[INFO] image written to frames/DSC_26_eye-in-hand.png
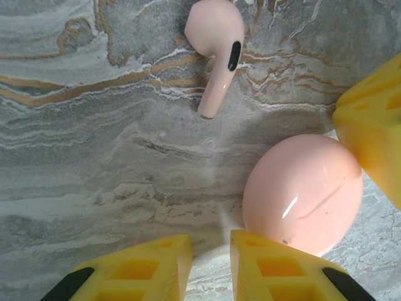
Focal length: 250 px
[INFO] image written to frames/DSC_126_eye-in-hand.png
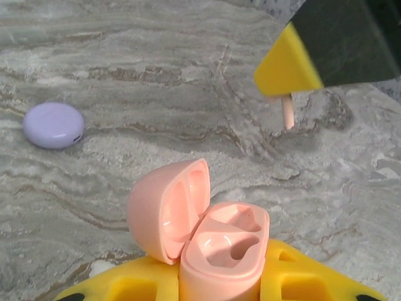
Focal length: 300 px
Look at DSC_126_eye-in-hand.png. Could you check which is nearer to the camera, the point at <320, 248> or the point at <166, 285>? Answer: the point at <166, 285>
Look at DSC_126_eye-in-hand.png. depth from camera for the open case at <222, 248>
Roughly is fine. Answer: 8 centimetres
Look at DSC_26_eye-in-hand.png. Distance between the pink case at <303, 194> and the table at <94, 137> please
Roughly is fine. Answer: 7 centimetres
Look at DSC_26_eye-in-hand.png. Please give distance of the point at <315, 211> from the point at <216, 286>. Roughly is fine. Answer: 5 centimetres
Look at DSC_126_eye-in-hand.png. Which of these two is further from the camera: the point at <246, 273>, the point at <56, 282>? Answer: the point at <56, 282>
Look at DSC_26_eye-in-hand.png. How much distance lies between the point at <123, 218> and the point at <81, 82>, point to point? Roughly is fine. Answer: 4 centimetres
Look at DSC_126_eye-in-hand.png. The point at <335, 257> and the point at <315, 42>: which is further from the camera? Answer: the point at <335, 257>
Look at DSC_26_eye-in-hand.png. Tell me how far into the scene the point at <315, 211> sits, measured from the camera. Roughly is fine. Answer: 8 centimetres
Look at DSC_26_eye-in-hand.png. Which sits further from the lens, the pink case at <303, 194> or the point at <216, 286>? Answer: the point at <216, 286>
